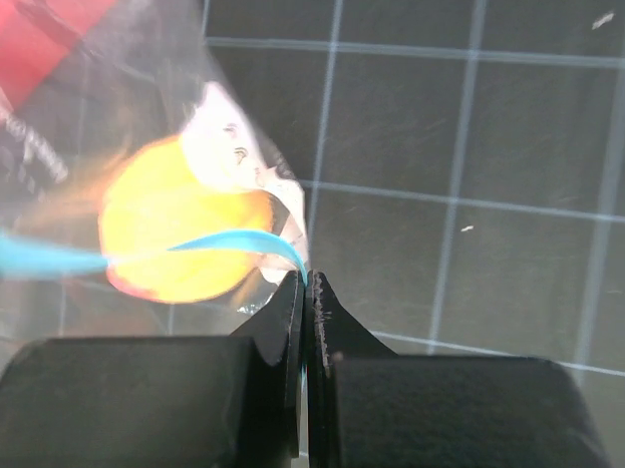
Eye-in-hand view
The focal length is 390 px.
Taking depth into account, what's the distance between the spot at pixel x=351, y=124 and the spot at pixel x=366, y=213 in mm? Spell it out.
sixty-nine millimetres

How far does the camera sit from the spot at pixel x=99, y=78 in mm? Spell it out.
three hundred twenty-five millimetres

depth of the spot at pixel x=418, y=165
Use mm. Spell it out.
two hundred ninety-three millimetres

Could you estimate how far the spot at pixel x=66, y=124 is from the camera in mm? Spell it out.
three hundred thirty-one millimetres

